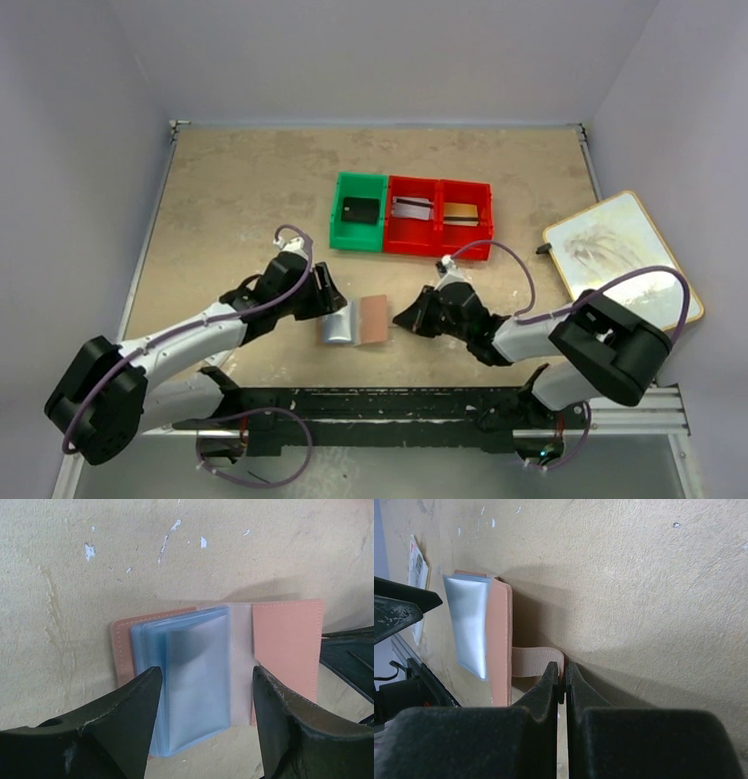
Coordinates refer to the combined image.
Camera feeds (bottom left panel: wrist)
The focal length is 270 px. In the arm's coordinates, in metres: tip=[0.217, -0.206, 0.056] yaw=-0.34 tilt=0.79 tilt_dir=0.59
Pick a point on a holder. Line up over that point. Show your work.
Holder: pixel (286, 641)
Where the gripper would land: (187, 659)
Offset right in the picture ≈ 0.079 m
Offset up in the picture ≈ 0.001 m
Picture right, in the arm's axes = (cos(yaw), sin(yaw)) = (cos(-0.34), sin(-0.34)) = (0.943, -0.333)
Picture up, in the arm's axes = (-sin(yaw), cos(yaw)) = (0.333, 0.943)
Move = offset right × picture right + offset up × picture up = 0.079 × (0.943, -0.333) + 0.001 × (0.333, 0.943) = (0.075, -0.025) m
Target = tip + move = (0.217, -0.206) + (0.075, -0.025) = (0.292, -0.231) m
Length of the move = √(0.075² + (-0.025)²) = 0.079 m
Lined up to begin with (within 0.02 m)? 0.079 ≥ 0.02, so no
